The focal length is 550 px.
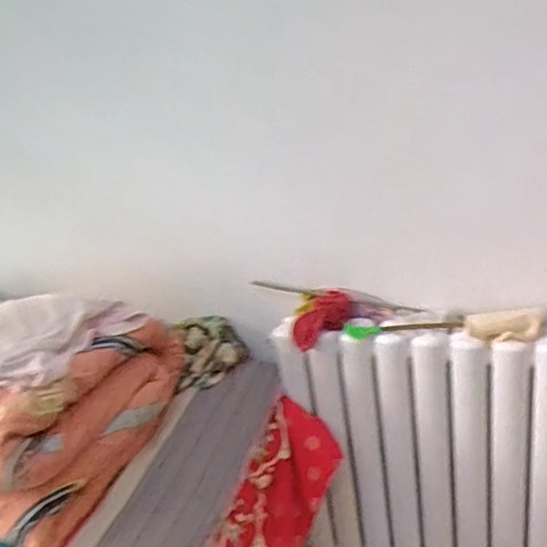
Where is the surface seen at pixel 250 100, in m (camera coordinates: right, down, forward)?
(-0.058, -0.426, 1.362)

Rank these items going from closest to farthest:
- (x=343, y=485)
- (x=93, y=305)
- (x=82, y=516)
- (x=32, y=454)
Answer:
(x=32, y=454) < (x=82, y=516) < (x=93, y=305) < (x=343, y=485)

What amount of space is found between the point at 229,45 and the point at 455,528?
3.824 ft

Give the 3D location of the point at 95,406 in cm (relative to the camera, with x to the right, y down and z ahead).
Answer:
(-32.0, 23.9, 99.0)

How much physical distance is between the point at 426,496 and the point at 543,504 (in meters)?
0.221

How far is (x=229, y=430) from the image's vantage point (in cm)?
108.3

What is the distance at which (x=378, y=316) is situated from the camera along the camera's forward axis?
110.4 cm

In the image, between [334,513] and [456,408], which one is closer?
[456,408]

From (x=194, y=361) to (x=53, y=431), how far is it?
0.358 meters

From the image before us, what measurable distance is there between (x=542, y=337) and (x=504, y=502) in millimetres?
375

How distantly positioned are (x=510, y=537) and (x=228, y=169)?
1008mm

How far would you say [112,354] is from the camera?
41.33 inches

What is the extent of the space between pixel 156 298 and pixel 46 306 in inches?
13.37

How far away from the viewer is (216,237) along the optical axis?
1455 mm

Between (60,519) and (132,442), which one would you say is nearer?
(60,519)

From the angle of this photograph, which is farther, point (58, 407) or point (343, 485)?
point (343, 485)

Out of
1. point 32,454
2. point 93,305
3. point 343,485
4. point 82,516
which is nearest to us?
point 32,454

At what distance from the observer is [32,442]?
870 mm

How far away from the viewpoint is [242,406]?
1.134 meters

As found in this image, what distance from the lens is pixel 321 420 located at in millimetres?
1145

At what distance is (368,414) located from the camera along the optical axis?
3.676 feet

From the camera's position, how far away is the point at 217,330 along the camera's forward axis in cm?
125.4

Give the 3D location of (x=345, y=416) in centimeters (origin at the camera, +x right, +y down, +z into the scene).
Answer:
(14.9, 29.6, 114.1)
